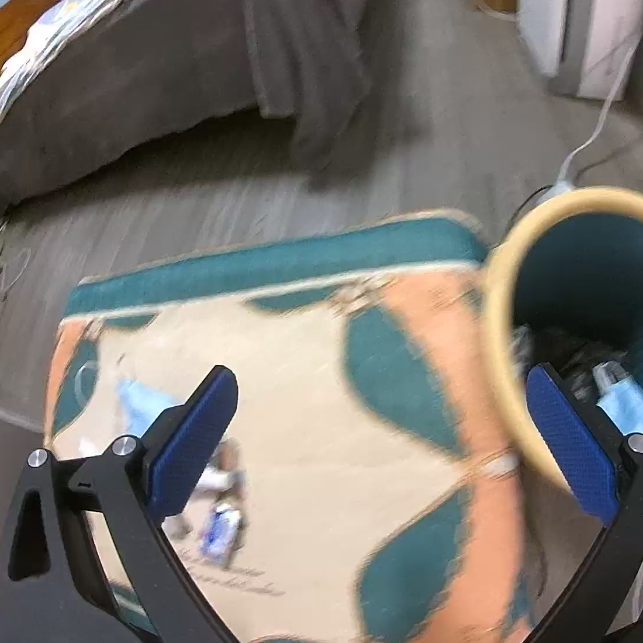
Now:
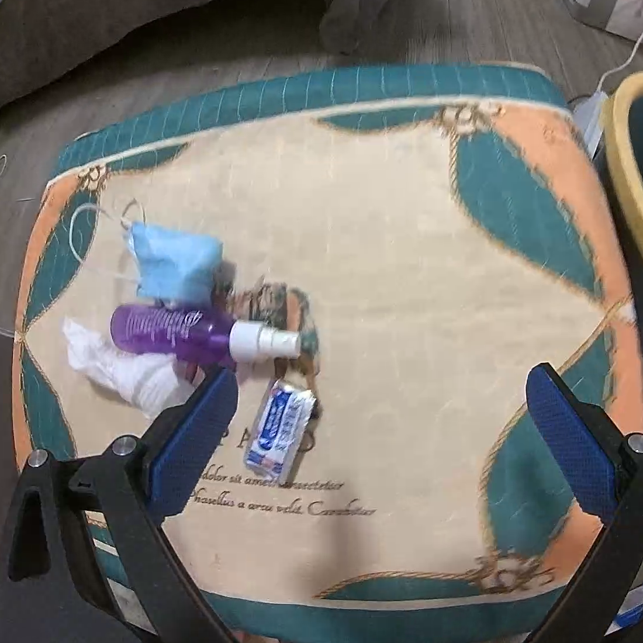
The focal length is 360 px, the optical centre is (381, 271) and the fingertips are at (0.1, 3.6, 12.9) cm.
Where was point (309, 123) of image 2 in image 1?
[240, 302]
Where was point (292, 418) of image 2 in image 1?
[228, 527]
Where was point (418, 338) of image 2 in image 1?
[311, 482]
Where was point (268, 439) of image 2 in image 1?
[213, 538]
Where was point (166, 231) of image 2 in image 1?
[145, 387]
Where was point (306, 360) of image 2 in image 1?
[236, 490]
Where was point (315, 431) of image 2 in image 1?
[244, 537]
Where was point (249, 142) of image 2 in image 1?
[199, 316]
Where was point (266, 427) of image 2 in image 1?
[212, 530]
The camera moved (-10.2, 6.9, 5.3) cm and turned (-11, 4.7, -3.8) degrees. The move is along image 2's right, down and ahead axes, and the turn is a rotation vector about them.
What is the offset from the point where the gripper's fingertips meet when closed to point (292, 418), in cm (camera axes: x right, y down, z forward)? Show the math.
Same point in image 1: (228, 527)
Lens distortion: too large to triangulate
Depth by eye: about 17.5 cm
Right of the camera: about -4.7 cm
Down from the camera: about 7.8 cm
From the fingertips = (right, down, depth) - fingertips = (-4.7, 7.8, 17.5) - (0.1, 3.6, 12.9) = (-4.8, 4.2, 4.6) cm
Between the fingers? no
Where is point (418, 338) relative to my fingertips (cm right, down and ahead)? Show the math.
Same point in image 1: (311, 482)
Lens distortion: too large to triangulate
Depth by eye: about 19.5 cm
Right of the camera = (x - centre x) * depth / focal length = (418 - 381) * 19.5 / 360 = 2.0 cm
Down from the camera = (y - centre y) * depth / focal length = (338 - 271) * 19.5 / 360 = 3.6 cm
From the fingertips = (right, down, depth) - fingertips = (2.0, 3.6, 19.5) - (0.1, 3.6, 12.9) = (1.9, 0.0, 6.6) cm
Between the fingers? no
